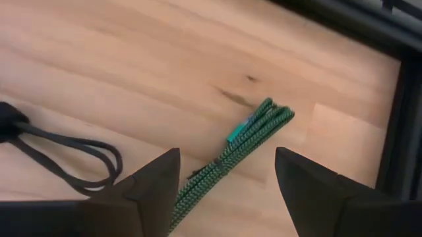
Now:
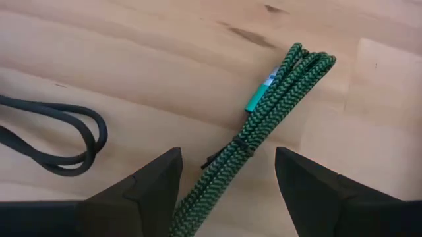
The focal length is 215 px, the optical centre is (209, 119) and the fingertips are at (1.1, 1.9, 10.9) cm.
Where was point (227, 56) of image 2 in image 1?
[216, 111]
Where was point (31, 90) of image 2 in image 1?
[67, 128]
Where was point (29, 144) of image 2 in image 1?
[63, 170]
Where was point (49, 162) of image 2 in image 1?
[77, 184]
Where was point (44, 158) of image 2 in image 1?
[74, 181]
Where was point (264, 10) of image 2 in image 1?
[246, 80]
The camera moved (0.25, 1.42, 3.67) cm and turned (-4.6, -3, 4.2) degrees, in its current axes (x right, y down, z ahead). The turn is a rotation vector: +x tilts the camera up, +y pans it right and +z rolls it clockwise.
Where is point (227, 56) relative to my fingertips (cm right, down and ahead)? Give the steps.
In image 1: (216, 111)
Lens distortion: small
Without the rotation = (216, 111) rotated by (4.6, 3, -4.2) degrees = (226, 93)
Shift in y = 93 - 56 = 37 px
Pixels from centre = 93 - 119 = -26 px
Depth = (focal length × move down - pixels from centre × move ahead) / shift = (215 × 1.42 - (-26) × 3.67) / 37 = (305.3 - (-95.42)) / 37 = 400.72 / 37 = 10.8 cm
Right of the camera = (x - centre x) × depth / focal length = (227 - 209) × 10.8 / 215 = 0.9 cm
Down from the camera = (y - centre y) × depth / focal length = (56 - 119) × 10.8 / 215 = -3.2 cm
From the fingertips = (right, down, depth) - fingertips = (0.9, -3.2, 10.8) - (1.1, 1.9, 10.9) = (-0.2, -5.1, -0.1) cm
If I closed now, would that point be between the fingertips? no
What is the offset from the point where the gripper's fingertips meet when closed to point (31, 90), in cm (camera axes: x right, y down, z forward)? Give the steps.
In image 1: (67, 128)
Lens distortion: small
Without the rotation = (67, 128) rotated by (4.6, 3, -4.2) degrees = (83, 120)
Shift in x = 83 - 31 = 52 px
Pixels from centre = 83 - 209 = -126 px
Depth = (focal length × move right - pixels from centre × move ahead) / shift = (215 × 0.25 - (-126) × 3.67) / 52 = (53.75 - (-462.42)) / 52 = 516.17 / 52 = 9.9 cm
Right of the camera = (x - centre x) × depth / focal length = (31 - 209) × 9.9 / 215 = -8.2 cm
Down from the camera = (y - centre y) × depth / focal length = (90 - 119) × 9.9 / 215 = -1.3 cm
From the fingertips = (right, down, depth) - fingertips = (-8.2, -1.3, 9.9) - (1.1, 1.9, 10.9) = (-9.3, -3.2, -1.0) cm
If I closed now, would that point be between the fingertips? no
